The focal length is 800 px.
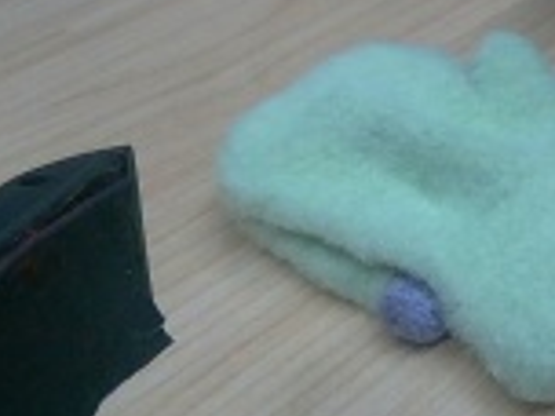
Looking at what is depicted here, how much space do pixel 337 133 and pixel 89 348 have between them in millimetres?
116

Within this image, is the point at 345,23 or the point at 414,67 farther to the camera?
the point at 345,23

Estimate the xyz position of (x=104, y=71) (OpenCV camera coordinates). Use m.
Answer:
(-0.060, -0.050, 0.303)

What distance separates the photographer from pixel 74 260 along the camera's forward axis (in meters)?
0.083

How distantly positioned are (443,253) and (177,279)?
0.072 metres

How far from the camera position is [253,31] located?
0.301 m

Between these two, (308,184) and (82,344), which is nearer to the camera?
(82,344)

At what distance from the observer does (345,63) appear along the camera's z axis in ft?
0.675

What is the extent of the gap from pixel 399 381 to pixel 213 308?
0.168 feet

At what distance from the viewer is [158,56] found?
303 mm

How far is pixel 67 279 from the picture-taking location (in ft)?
0.271

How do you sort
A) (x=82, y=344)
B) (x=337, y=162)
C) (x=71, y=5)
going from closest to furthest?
(x=82, y=344), (x=337, y=162), (x=71, y=5)

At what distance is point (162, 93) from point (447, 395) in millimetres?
164

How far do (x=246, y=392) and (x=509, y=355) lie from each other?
0.185 ft

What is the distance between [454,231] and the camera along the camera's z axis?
0.163m

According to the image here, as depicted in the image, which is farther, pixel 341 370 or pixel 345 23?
pixel 345 23

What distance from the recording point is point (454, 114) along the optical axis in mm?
190

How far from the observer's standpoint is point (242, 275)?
0.198 meters

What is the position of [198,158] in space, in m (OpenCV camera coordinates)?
(-0.022, -0.015, 0.243)

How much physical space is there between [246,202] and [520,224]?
0.065m

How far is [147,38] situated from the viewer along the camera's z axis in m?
0.317

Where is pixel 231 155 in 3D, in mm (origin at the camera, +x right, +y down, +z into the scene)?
(-10, -13, 199)

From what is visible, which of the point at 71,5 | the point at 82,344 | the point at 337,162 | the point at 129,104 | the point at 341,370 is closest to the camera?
the point at 82,344
